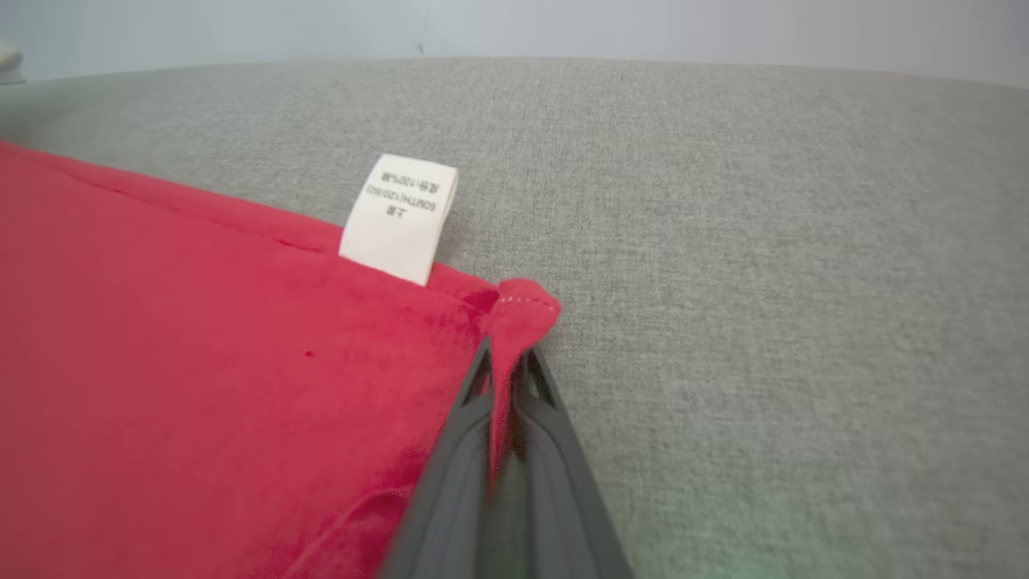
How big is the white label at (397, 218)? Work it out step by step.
True size: about 3.2 cm
Edge pixels: (381, 270), (416, 158)
Apparent size = sqrt((416 - 381)^2 + (270 - 158)^2) = 117 px
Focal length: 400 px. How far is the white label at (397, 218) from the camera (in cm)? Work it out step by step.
Depth = focal length * true size / apparent size = 400 * 3.2 / 117 = 10.9 cm
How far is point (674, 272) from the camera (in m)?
0.112
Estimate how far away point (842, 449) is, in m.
0.083
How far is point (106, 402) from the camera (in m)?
0.089
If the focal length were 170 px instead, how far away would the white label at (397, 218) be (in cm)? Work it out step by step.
Depth = focal length * true size / apparent size = 170 * 3.2 / 117 = 4.6 cm
